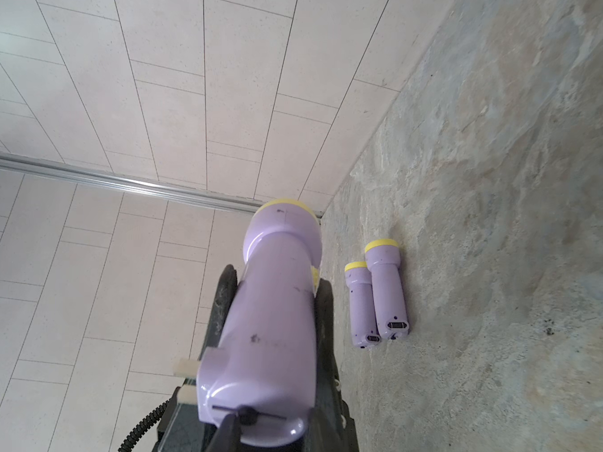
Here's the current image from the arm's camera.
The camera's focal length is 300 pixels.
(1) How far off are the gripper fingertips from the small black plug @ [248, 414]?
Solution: 0.8 cm
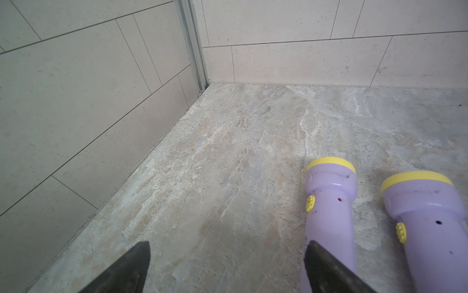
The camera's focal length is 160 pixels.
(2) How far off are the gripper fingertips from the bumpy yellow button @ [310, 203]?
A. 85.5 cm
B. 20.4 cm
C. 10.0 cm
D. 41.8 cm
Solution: C
